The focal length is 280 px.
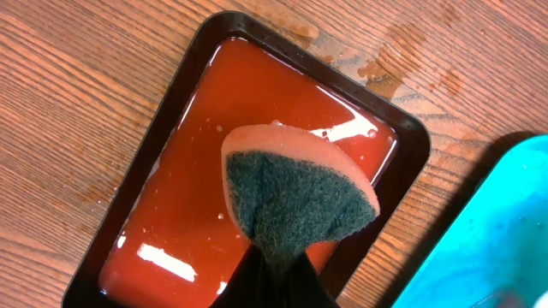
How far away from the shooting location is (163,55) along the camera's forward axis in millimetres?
224

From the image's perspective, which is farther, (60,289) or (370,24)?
(60,289)

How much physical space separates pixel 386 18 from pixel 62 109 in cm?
27.8

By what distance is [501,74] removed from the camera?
0.237 metres

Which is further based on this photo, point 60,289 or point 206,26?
point 60,289

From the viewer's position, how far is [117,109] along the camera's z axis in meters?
0.229

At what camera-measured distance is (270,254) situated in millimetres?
72

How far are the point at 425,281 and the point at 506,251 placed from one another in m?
0.080

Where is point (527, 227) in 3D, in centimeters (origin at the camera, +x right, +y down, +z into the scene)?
(23.3, 6.7, 25.4)

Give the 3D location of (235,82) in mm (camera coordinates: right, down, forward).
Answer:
(-33, -59, 227)

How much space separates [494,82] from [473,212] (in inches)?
4.57

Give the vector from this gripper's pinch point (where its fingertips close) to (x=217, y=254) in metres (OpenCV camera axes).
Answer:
(-0.051, 0.056, 0.155)

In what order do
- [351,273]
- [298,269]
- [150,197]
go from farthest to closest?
1. [150,197]
2. [351,273]
3. [298,269]

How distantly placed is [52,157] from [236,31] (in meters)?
0.188

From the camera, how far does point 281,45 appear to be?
0.675 feet

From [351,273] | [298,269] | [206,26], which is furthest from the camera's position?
[351,273]

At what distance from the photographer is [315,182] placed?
76mm

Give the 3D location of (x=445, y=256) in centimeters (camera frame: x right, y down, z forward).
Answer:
(15.8, 9.4, 25.5)

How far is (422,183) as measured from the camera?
24.8cm

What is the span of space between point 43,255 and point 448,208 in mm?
368

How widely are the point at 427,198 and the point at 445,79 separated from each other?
106 mm

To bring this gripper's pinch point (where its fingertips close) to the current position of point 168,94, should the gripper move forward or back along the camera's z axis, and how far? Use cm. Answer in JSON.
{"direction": "forward", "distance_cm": 10.1}

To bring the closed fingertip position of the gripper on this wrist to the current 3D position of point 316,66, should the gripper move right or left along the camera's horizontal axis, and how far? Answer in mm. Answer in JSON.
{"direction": "right", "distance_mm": 32}

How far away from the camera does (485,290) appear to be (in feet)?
0.860

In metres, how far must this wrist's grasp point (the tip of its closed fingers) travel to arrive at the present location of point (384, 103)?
0.149

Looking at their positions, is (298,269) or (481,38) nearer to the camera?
(298,269)

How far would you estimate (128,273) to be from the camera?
0.248m
